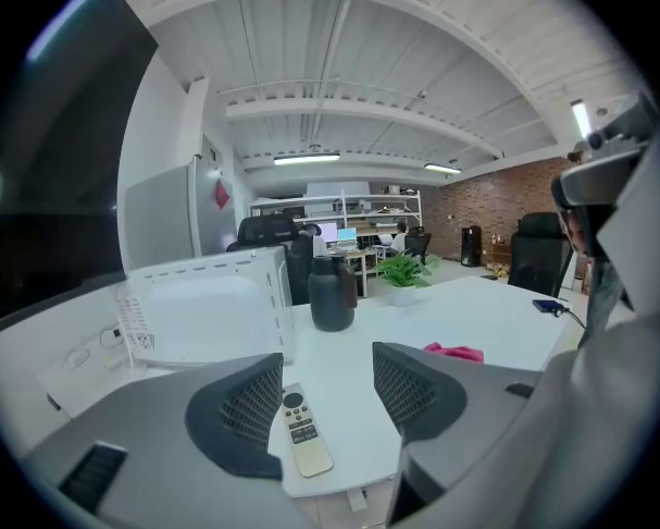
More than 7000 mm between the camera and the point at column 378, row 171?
no
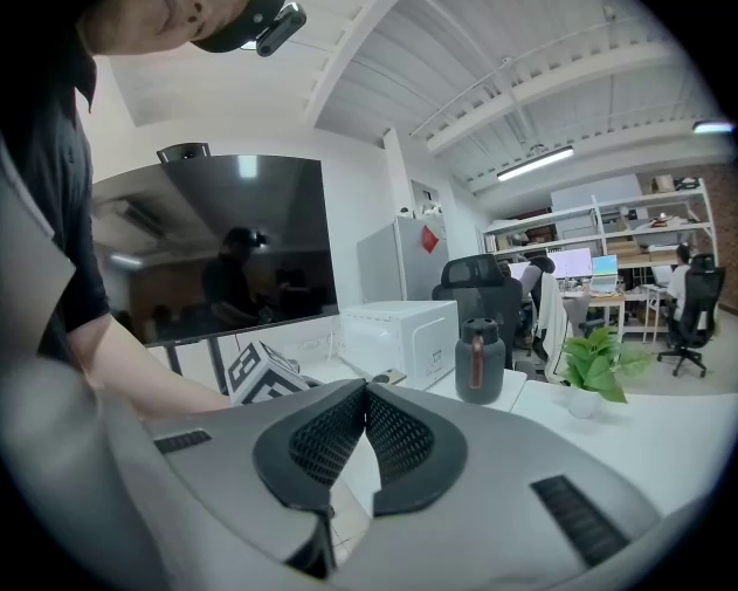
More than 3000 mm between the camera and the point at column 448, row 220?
no
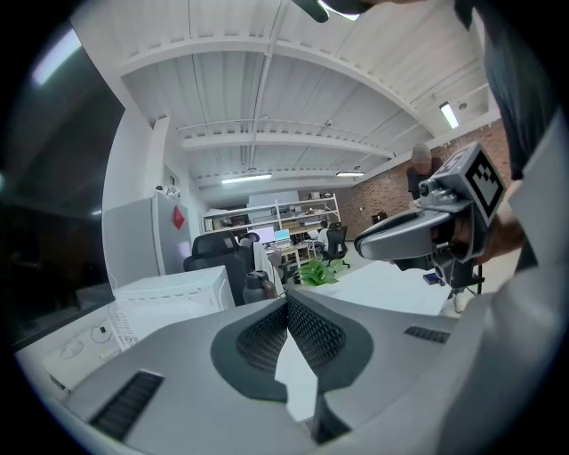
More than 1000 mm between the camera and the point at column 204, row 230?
yes
